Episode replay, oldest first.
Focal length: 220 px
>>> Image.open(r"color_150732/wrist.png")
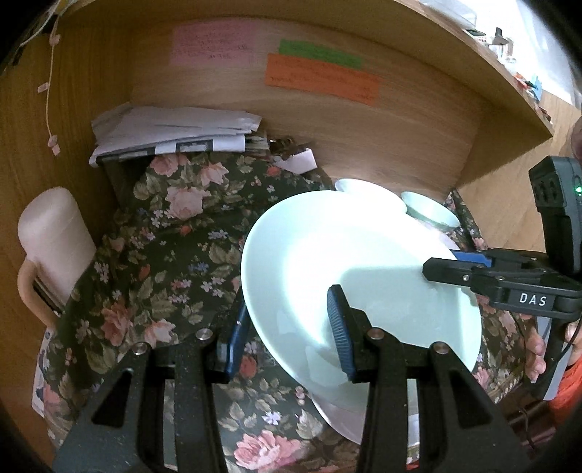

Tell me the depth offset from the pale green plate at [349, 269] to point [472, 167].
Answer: 262 millimeters behind.
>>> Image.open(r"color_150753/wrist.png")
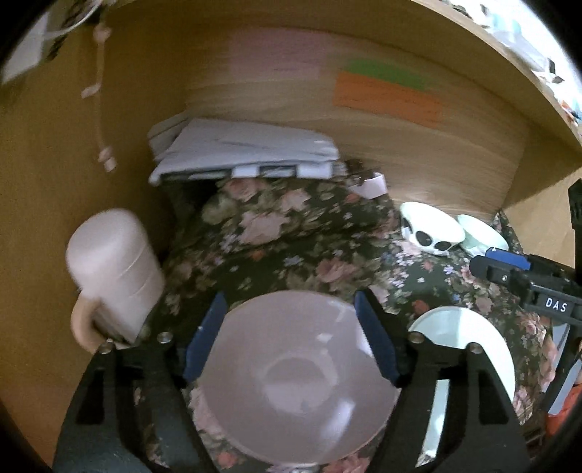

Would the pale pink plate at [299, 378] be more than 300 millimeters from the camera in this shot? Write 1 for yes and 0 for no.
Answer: 0
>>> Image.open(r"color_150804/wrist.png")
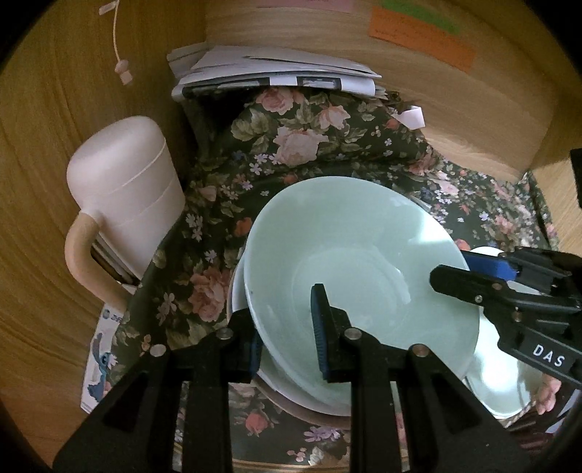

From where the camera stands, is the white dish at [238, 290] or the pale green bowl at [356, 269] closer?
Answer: The nearer one is the white dish.
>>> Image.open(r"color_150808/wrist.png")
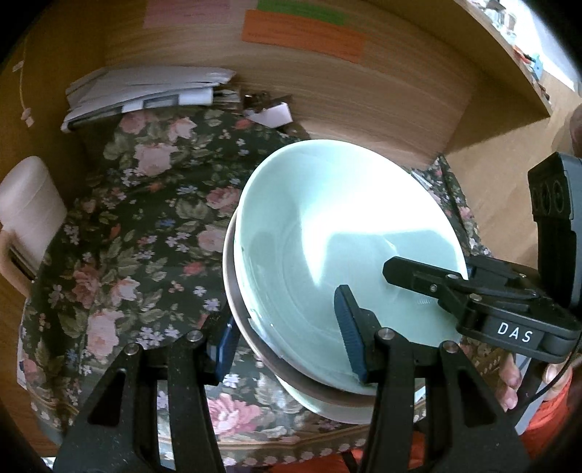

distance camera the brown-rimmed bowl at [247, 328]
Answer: Maybe 85 millimeters.
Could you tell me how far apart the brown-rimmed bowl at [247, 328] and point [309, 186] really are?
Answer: About 96 millimeters.
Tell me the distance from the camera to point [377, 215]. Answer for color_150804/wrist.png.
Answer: Estimated at 146 millimeters.
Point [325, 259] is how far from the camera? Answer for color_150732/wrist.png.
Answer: Depth: 157 millimeters.
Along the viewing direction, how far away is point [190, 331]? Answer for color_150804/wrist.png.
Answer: It's roughly 170 millimeters from the lens.
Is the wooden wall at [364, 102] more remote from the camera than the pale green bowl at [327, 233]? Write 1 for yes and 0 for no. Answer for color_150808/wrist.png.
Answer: 1
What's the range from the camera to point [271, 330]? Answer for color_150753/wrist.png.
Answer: Roughly 197 millimeters.
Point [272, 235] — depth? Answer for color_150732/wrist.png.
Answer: Looks like 148 millimeters.
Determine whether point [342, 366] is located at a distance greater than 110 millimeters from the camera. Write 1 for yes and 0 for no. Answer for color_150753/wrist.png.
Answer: 1
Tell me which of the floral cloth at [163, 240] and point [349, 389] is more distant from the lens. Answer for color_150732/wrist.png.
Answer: It's the floral cloth at [163, 240].
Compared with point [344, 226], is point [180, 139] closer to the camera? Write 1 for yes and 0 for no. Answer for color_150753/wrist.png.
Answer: 1
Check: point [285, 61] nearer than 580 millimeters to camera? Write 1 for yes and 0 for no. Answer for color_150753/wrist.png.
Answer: 1
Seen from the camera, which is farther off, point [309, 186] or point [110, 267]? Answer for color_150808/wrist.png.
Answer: Probably point [110, 267].
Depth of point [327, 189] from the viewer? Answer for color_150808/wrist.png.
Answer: It's about 151 millimeters away.
